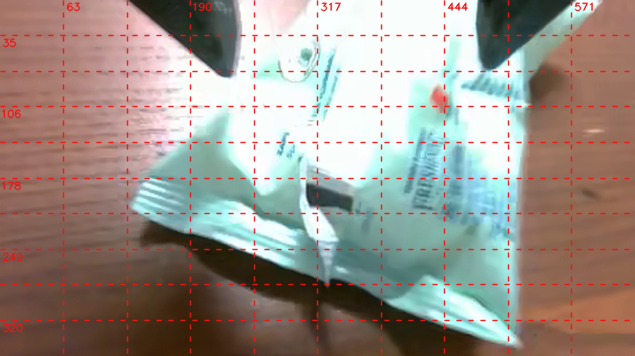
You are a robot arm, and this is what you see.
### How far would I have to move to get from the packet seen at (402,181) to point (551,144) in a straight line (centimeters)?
approximately 6.9 centimetres

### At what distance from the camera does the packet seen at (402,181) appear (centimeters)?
approximately 9.0 centimetres

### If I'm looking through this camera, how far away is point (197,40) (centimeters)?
approximately 8.2 centimetres

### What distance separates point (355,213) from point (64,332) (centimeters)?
approximately 6.0 centimetres

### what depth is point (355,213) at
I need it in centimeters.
approximately 9.1 centimetres

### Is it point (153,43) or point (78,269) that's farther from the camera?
point (153,43)

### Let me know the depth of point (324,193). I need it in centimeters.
approximately 9.2 centimetres

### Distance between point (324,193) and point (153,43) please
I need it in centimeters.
approximately 7.7 centimetres

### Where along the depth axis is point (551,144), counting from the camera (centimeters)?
approximately 13.1 centimetres

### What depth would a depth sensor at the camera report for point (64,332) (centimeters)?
approximately 8.9 centimetres

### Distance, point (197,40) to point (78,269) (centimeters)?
approximately 5.3 centimetres

